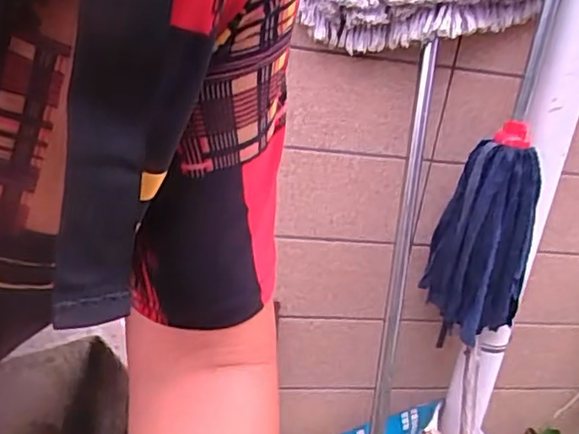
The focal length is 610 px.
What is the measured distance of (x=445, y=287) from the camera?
103.9cm

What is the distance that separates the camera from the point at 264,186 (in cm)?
30.3

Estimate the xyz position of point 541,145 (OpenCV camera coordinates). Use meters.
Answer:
(0.391, -0.111, 0.950)

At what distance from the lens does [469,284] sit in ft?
3.271

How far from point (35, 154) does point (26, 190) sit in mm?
15

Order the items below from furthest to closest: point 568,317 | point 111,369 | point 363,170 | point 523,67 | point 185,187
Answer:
point 568,317 → point 363,170 → point 523,67 → point 111,369 → point 185,187

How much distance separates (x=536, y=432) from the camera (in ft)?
4.471

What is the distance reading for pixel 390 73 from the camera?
95.9cm

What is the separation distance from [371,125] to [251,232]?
74.2 cm

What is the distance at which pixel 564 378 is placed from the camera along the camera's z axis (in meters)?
1.266

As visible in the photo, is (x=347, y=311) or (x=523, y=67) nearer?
(x=523, y=67)

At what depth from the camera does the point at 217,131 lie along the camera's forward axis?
0.268 m

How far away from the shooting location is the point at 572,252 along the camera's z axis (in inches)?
47.04

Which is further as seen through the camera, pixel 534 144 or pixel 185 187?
pixel 534 144

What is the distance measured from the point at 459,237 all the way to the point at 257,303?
28.89 inches

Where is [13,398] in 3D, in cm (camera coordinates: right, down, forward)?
(-20.3, 13.4, 45.0)

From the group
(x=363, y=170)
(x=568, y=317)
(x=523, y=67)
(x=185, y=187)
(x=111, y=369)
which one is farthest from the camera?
(x=568, y=317)

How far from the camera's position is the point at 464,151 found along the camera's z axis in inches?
39.73

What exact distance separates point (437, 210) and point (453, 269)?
0.105 meters

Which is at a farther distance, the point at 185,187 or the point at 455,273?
the point at 455,273

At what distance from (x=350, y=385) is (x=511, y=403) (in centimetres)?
35.8

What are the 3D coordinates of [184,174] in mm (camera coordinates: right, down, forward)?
(-47, -19, 273)

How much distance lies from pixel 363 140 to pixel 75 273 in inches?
32.78
